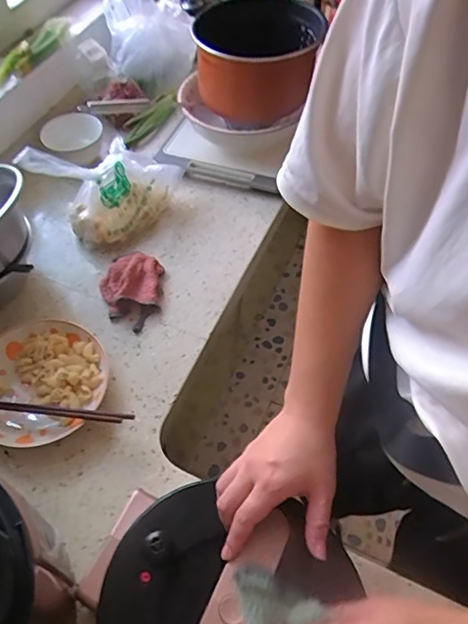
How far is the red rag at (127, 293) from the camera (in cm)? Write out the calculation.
Edges: (137, 251), (137, 334)
Real size ≈ 13.2 cm
Size in the image = 334 - 251 = 83 px
Focal length ≈ 500 px
Depth = focal length × real size / size in the image = 500 × 13.2 / 83 = 79.5 cm
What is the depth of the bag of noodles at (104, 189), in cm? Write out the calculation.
Edges: (17, 167), (178, 167)
Real size ≈ 27.8 cm
Size in the image = 178 - 17 = 161 px
Depth = focal length × real size / size in the image = 500 × 27.8 / 161 = 86.3 cm
